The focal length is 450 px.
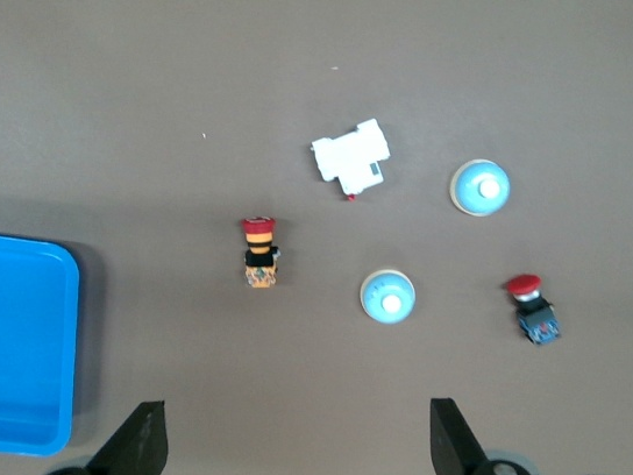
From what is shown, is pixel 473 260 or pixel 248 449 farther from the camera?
pixel 248 449

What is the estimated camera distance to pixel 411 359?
0.549 meters

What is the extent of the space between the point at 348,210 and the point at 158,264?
0.235m

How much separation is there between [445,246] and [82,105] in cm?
45.0

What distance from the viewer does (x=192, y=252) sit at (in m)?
0.538

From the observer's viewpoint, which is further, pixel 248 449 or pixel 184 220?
pixel 248 449

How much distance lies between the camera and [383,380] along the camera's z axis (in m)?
0.553

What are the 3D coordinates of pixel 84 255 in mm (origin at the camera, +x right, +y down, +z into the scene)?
(-277, 22, 541)

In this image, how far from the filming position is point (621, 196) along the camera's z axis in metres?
0.516

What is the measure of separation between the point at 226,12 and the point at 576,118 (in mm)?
413

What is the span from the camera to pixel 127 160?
52.6cm

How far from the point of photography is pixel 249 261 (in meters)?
0.509

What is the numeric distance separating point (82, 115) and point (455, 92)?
0.427 meters

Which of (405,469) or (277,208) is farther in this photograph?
(405,469)

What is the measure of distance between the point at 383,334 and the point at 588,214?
0.922 ft

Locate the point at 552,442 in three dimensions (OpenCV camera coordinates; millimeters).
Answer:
(300, 262, 557)

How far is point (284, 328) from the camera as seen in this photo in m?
0.548

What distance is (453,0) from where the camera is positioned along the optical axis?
49.4cm

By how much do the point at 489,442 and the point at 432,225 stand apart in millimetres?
289

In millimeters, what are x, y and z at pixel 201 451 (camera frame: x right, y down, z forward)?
(-146, 272, 570)

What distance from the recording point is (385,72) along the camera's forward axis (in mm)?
506
